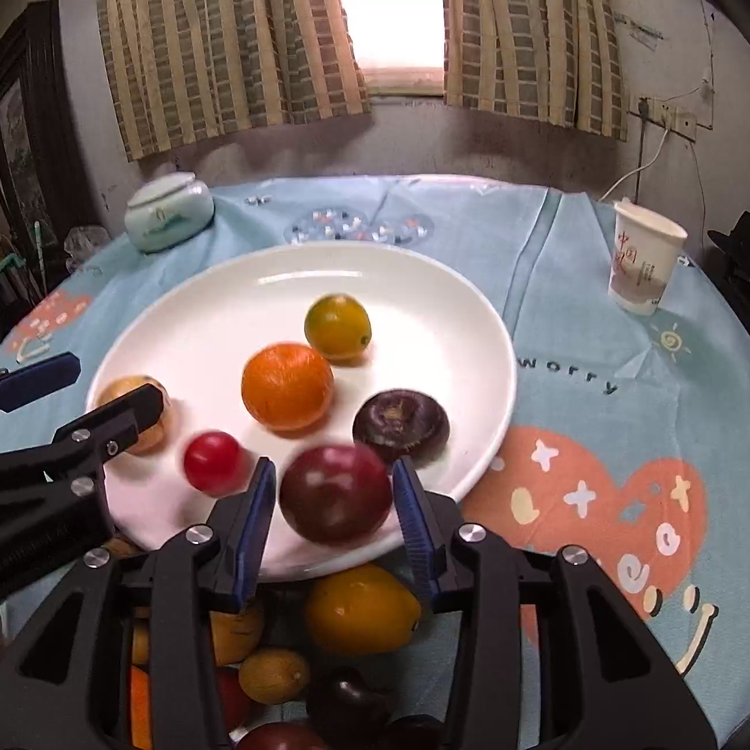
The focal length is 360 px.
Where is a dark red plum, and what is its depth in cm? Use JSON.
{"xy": [337, 495], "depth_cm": 10.5}
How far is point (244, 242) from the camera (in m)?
0.381
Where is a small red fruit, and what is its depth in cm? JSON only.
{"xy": [213, 463], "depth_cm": 15.3}
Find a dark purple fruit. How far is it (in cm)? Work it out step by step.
Pixel: (400, 426)
Opposite edges: (352, 436), (446, 414)
Apparent size = √((446 − 352)² + (436 − 414)²) = 97 px
Actual size ≈ 4.4 cm
Depth = focal length × actual size ÷ apparent size = 360 × 4.4 ÷ 97 = 16.3 cm
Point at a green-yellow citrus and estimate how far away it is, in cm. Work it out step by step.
Pixel: (337, 326)
Opposite edges: (312, 304), (365, 350)
Apparent size = √((365 − 312)² + (350 − 304)²) = 70 px
Actual size ≈ 4.2 cm
Depth = focal length × actual size ÷ apparent size = 360 × 4.2 ÷ 70 = 21.6 cm
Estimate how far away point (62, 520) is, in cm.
6.7
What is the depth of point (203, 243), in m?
0.415
